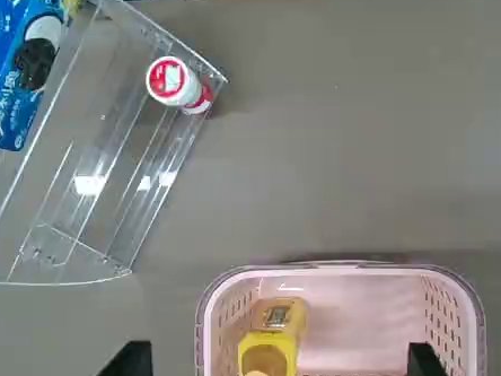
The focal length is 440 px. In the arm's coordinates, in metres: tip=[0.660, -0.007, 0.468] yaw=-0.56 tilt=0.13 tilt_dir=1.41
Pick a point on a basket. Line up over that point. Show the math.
Basket: pixel (462, 315)
Going straight down, the gripper lands at: (322, 239)
Error right in the image: about 0.152 m
Error up in the image: about -0.067 m
Image right, in the arm's axes = (cos(yaw), sin(yaw)) = (cos(-0.56), sin(-0.56)) = (0.847, -0.531)
Image up, in the arm's axes = (-sin(yaw), cos(yaw)) = (0.531, 0.847)
Move = error right * image right + error up * image up = 0.152 * (0.847, -0.531) + (-0.067) * (0.531, 0.847) = (0.093, -0.137) m
Goal = tip + move = (0.660, -0.007) + (0.093, -0.137) = (0.753, -0.144) m
Distance to move = sqrt(0.093^2 + (-0.137)^2) = 0.166 m
Already lined up (within 0.02 m)? 0.166 >= 0.02, so no
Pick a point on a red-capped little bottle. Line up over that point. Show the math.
Red-capped little bottle: pixel (174, 84)
Going straight down, the gripper lands at: (322, 239)
Error right in the image: about -0.166 m
Error up in the image: about 0.191 m
Image right, in the arm's axes = (cos(yaw), sin(yaw)) = (cos(-0.56), sin(-0.56)) = (0.847, -0.531)
Image up, in the arm's axes = (-sin(yaw), cos(yaw)) = (0.531, 0.847)
Move = error right * image right + error up * image up = -0.166 * (0.847, -0.531) + 0.191 * (0.531, 0.847) = (-0.039, 0.250) m
Goal = tip + move = (0.660, -0.007) + (-0.039, 0.250) = (0.621, 0.243) m
Distance to move = sqrt((-0.039)^2 + 0.250^2) = 0.253 m
Already lined up (within 0.02 m)? 0.253 >= 0.02, so no
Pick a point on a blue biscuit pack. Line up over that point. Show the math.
Blue biscuit pack: pixel (5, 43)
Going straight down, the gripper lands at: (322, 239)
Error right in the image: about -0.267 m
Error up in the image: about 0.193 m
Image right, in the arm's axes = (cos(yaw), sin(yaw)) = (cos(-0.56), sin(-0.56)) = (0.847, -0.531)
Image up, in the arm's axes = (-sin(yaw), cos(yaw)) = (0.531, 0.847)
Move = error right * image right + error up * image up = -0.267 * (0.847, -0.531) + 0.193 * (0.531, 0.847) = (-0.124, 0.305) m
Goal = tip + move = (0.660, -0.007) + (-0.124, 0.305) = (0.536, 0.298) m
Distance to move = sqrt((-0.124)^2 + 0.305^2) = 0.329 m
Already lined up (within 0.02 m)? 0.329 >= 0.02, so no
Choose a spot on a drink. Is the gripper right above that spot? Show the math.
Drink: pixel (267, 342)
Going straight down, the gripper lands at: (322, 239)
Error right in the image: about -0.051 m
Error up in the image: about -0.092 m
Image right, in the arm's axes = (cos(yaw), sin(yaw)) = (cos(-0.56), sin(-0.56)) = (0.847, -0.531)
Image up, in the arm's axes = (-sin(yaw), cos(yaw)) = (0.531, 0.847)
Move = error right * image right + error up * image up = -0.051 * (0.847, -0.531) + (-0.092) * (0.531, 0.847) = (-0.092, -0.051) m
Goal = tip + move = (0.660, -0.007) + (-0.092, -0.051) = (0.568, -0.058) m
Distance to move = sqrt((-0.092)^2 + (-0.051)^2) = 0.105 m
Lined up (within 0.02 m)? 0.105 >= 0.02, so no
